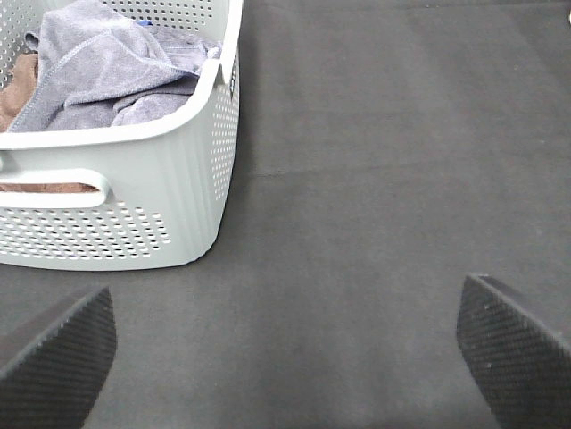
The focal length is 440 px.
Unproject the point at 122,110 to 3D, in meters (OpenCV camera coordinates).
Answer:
(-0.162, -0.085, 0.444)

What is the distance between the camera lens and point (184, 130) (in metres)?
0.28

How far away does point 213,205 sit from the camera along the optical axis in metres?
0.39

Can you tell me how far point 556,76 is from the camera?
60.1cm

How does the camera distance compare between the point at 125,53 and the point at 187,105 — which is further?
the point at 125,53

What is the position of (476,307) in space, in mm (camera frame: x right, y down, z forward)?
(49, 28, 112)

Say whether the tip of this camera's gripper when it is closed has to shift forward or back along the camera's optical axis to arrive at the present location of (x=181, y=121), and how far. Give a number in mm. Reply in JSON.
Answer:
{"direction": "forward", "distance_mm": 143}

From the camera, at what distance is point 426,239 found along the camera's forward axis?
0.44 meters

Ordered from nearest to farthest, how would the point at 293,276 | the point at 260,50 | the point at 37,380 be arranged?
the point at 37,380 → the point at 293,276 → the point at 260,50

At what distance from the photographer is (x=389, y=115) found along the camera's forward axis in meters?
0.55

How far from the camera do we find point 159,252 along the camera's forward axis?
0.39 m

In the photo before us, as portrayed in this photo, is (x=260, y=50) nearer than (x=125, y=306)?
No

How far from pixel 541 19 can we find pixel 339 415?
65.7 cm

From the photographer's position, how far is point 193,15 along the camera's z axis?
0.56 meters

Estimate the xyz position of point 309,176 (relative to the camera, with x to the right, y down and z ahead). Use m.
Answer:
(0.028, -0.021, 0.490)

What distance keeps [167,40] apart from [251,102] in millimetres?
123

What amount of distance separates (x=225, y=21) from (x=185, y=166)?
329 millimetres

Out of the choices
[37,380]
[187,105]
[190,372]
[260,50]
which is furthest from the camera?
[260,50]

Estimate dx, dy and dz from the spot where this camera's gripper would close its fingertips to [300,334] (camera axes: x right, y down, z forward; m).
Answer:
(0.015, 0.090, 0.265)

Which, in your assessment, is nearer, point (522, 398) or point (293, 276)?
point (522, 398)

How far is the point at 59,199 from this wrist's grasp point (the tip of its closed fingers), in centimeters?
24.4

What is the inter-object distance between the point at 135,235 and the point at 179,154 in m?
0.11

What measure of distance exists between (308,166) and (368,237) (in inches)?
4.27

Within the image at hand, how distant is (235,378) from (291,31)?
1.598 ft

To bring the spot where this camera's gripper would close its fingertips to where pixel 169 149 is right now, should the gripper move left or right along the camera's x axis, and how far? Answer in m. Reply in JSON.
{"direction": "left", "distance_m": 0.072}

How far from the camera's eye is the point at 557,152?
51.7cm

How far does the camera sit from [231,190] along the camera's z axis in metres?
0.48
